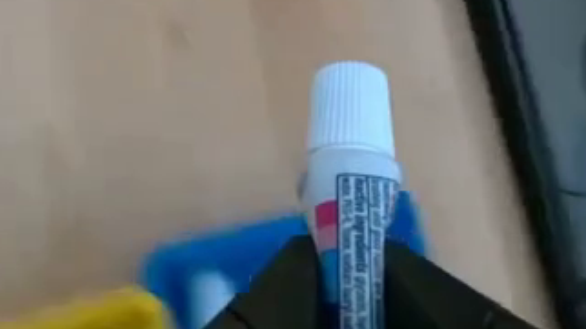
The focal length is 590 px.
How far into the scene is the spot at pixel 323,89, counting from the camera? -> About 10.9 centimeters.
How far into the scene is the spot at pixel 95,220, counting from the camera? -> About 22.5 centimeters.
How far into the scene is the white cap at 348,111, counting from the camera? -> About 10.3 centimeters.
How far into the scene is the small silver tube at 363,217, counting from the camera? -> About 9.3 centimeters.
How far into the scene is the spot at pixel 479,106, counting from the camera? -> About 35.9 centimeters.
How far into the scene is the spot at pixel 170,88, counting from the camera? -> About 25.2 centimeters.
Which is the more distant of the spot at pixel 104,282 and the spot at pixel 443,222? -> The spot at pixel 443,222.
